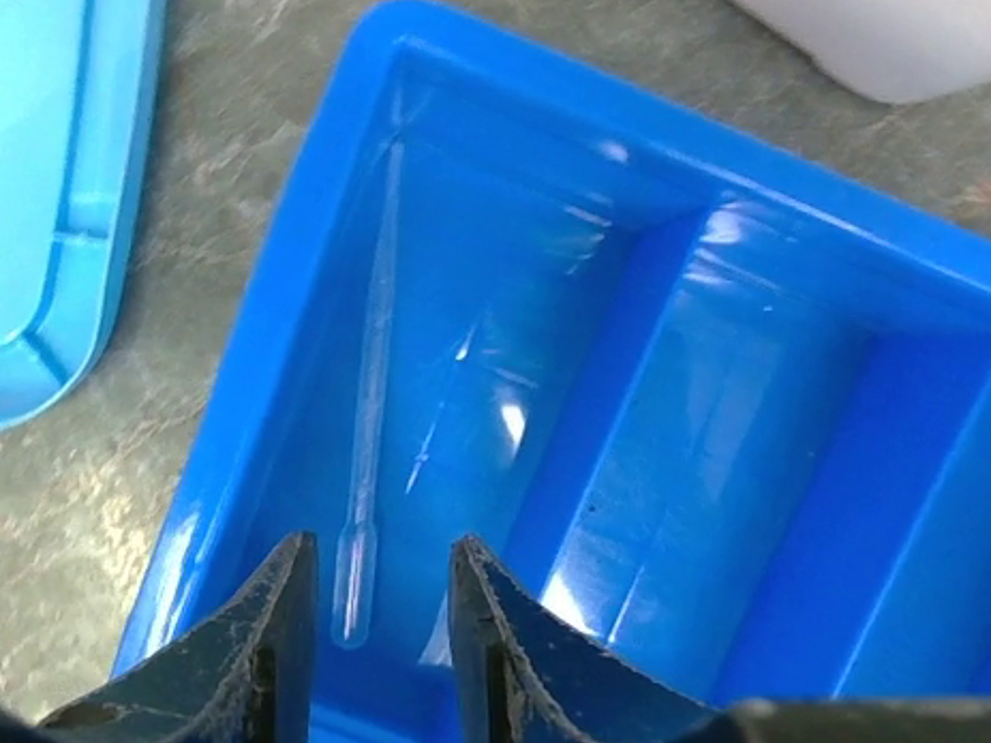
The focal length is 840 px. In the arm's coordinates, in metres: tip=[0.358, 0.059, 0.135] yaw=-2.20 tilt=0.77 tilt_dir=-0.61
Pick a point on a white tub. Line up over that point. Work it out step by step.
White tub: at (910, 3)
Spot straight below the gripper: (389, 468)
Error right in the image: about 0.131 m
Error up in the image: about 0.123 m
Image right, in the arm's axes = (cos(yaw), sin(yaw)) = (cos(-2.20), sin(-2.20)) = (-0.589, -0.808)
Image up, in the arm's axes = (-sin(yaw), cos(yaw)) = (0.808, -0.589)
Move = error right * image right + error up * image up = 0.131 * (-0.589, -0.808) + 0.123 * (0.808, -0.589) = (0.022, -0.178) m
Target = tip + move = (0.358, 0.059) + (0.022, -0.178) = (0.380, -0.119) m
Length of the move = sqrt(0.022^2 + (-0.178)^2) = 0.179 m
Lined up already (within 0.02 m)? 0.179 >= 0.02, so no
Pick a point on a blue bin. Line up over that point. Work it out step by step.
Blue bin: at (675, 367)
Spot straight below the gripper: (389, 468)
Error right in the image: about 0.089 m
Error up in the image: about 0.032 m
Image right, in the arm's axes = (cos(yaw), sin(yaw)) = (cos(-2.20), sin(-2.20)) = (-0.589, -0.808)
Image up, in the arm's axes = (-sin(yaw), cos(yaw)) = (0.808, -0.589)
Move = error right * image right + error up * image up = 0.089 * (-0.589, -0.808) + 0.032 * (0.808, -0.589) = (-0.027, -0.091) m
Target = tip + move = (0.358, 0.059) + (-0.027, -0.091) = (0.331, -0.032) m
Length of the move = sqrt((-0.027)^2 + (-0.091)^2) = 0.095 m
Lined up already (within 0.02 m)? 0.095 >= 0.02, so no
